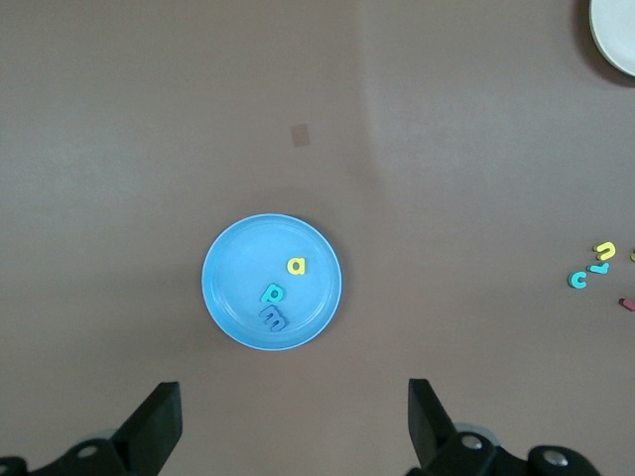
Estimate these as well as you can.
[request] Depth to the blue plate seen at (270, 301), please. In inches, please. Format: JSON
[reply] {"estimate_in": 22.2}
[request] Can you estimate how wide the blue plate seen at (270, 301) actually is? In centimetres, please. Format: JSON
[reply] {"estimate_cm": 19.7}
